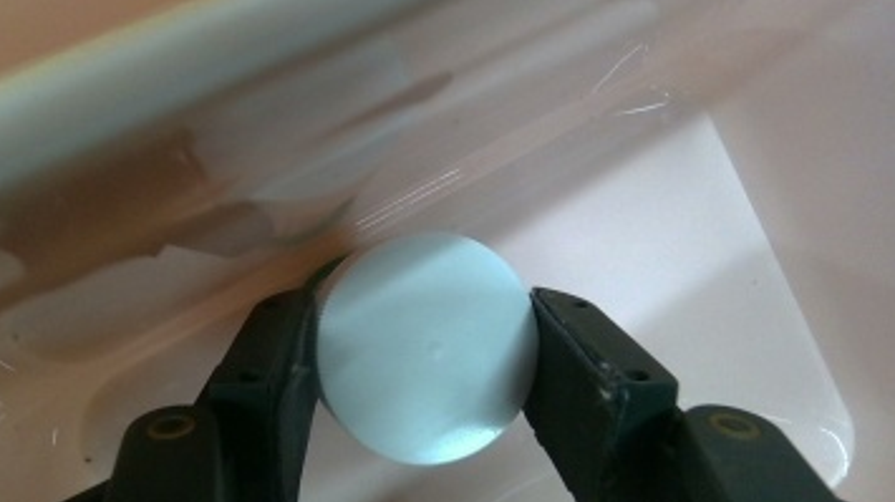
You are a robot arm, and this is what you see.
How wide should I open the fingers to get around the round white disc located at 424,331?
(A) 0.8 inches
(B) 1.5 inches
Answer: (B)
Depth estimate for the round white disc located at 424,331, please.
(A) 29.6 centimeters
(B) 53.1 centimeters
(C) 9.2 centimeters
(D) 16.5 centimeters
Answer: (C)
